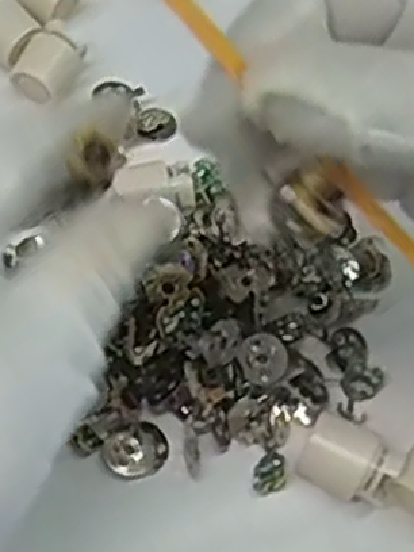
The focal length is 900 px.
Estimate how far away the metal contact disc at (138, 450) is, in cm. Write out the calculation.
Endpoints: (105, 467), (166, 437)
True span ≈ 2.0 cm
Span in the image = √((166 − 105)² + (467 − 437)²) = 68 px
Distance from the camera = focal length × true span ÷ span in the image = 900 × 2.0 ÷ 68 = 26.5 cm
